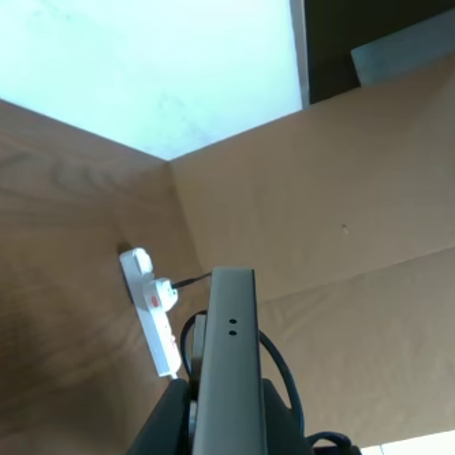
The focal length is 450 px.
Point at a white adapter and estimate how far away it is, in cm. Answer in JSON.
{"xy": [155, 295], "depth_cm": 67.8}
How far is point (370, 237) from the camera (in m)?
1.016
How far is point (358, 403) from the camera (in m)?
1.050
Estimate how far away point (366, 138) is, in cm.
100.2
